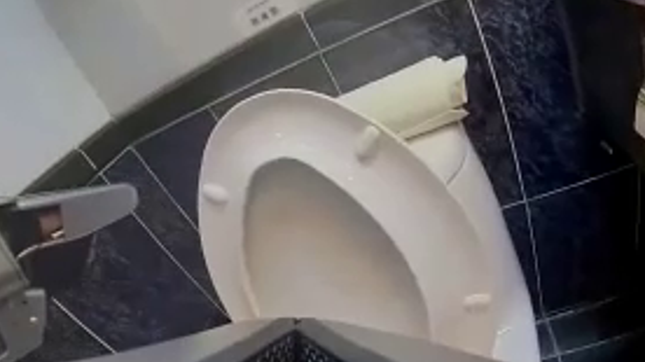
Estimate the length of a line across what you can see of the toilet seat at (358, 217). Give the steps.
Real size: about 32.9 cm
Edge pixels: (200, 195), (477, 234)
Size in pixels = sqrt((477 - 200)^2 + (234 - 195)^2) = 280 px
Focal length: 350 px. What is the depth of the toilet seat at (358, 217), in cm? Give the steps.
Depth = focal length * real size / size in pixels = 350 * 32.9 / 280 = 41.1 cm
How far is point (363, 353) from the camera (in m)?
0.080
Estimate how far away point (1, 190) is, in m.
0.451
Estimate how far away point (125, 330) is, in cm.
56.1
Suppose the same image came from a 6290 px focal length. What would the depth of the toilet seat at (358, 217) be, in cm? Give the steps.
Depth = focal length * real size / size in pixels = 6290 * 32.9 / 280 = 739.1 cm
